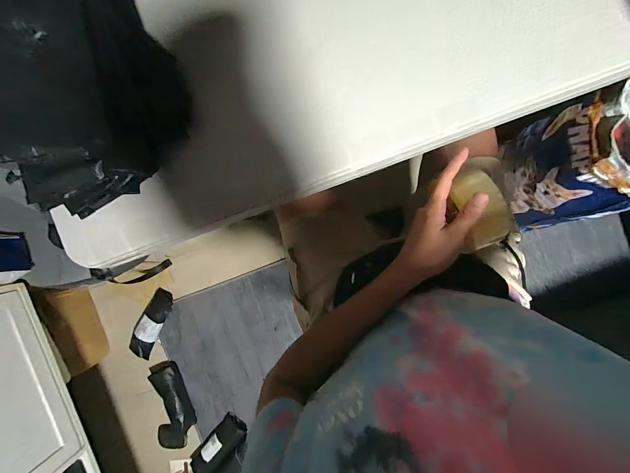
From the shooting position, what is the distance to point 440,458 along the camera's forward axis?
0.196m

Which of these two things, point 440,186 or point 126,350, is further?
point 126,350

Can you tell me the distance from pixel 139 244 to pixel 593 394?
0.490 meters

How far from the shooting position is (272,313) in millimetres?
1147

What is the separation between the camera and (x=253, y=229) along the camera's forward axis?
117.2 cm

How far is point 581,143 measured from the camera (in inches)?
22.80

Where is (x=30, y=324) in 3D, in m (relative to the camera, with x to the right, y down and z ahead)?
(-0.913, 0.281, 0.899)

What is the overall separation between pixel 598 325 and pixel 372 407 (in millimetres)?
1161

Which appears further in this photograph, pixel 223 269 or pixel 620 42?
pixel 223 269

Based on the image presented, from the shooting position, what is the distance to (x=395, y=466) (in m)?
0.202

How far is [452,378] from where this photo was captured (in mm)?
258

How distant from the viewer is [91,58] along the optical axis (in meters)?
0.298

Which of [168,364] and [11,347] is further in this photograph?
[168,364]

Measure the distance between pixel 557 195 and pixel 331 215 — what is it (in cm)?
55.7

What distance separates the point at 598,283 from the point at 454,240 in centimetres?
101.5

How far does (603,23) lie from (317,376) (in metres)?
0.528

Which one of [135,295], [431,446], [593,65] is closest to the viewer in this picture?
[431,446]

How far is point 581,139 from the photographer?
0.577m

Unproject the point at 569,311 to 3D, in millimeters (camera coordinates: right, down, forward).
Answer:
(922, 271, 1018)

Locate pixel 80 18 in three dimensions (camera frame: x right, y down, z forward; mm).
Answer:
(-247, -229, 295)

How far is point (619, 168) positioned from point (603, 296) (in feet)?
2.220

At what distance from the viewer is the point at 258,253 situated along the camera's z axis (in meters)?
1.192

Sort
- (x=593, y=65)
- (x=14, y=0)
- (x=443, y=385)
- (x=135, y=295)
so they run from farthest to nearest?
(x=135, y=295)
(x=593, y=65)
(x=14, y=0)
(x=443, y=385)
